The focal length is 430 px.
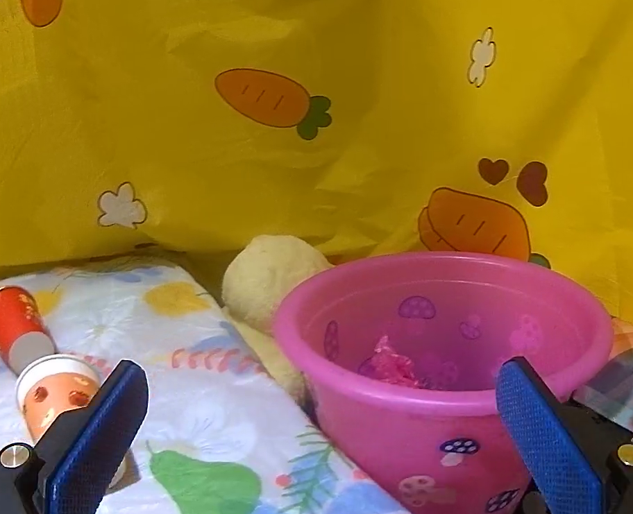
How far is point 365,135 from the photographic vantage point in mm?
622

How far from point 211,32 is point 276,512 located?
0.560 m

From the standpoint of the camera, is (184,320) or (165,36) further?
(165,36)

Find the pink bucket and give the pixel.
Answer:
[452,392]

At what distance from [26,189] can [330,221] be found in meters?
0.450

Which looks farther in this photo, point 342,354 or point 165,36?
point 165,36

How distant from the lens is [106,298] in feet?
1.498

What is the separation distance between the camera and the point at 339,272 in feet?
1.246

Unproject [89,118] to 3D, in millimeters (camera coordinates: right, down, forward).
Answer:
(-264, -160, 431)

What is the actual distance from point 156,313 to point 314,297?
0.196m

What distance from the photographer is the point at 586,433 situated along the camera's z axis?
7.1 cm

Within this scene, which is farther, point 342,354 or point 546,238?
point 546,238

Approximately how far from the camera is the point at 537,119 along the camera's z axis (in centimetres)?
39.4

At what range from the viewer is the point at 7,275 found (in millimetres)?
496

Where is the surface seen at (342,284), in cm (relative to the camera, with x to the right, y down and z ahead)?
(2.3, 2.4, 37.8)

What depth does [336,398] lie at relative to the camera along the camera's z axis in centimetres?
24.8

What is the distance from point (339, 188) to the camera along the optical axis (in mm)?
651

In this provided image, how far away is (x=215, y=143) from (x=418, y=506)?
1.673 feet
